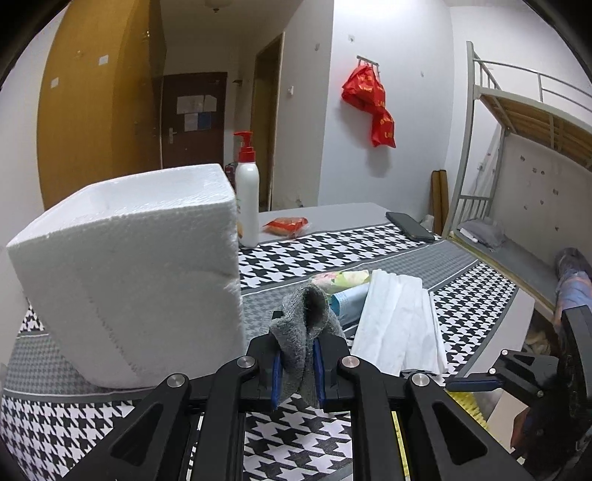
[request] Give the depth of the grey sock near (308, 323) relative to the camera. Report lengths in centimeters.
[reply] The camera is 9.3 centimeters from the grey sock near (308, 323).
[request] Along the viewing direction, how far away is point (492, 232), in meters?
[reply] Maybe 1.246 meters.
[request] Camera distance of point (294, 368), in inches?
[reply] The depth is 3.4 inches.
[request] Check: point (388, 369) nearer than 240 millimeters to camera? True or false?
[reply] true
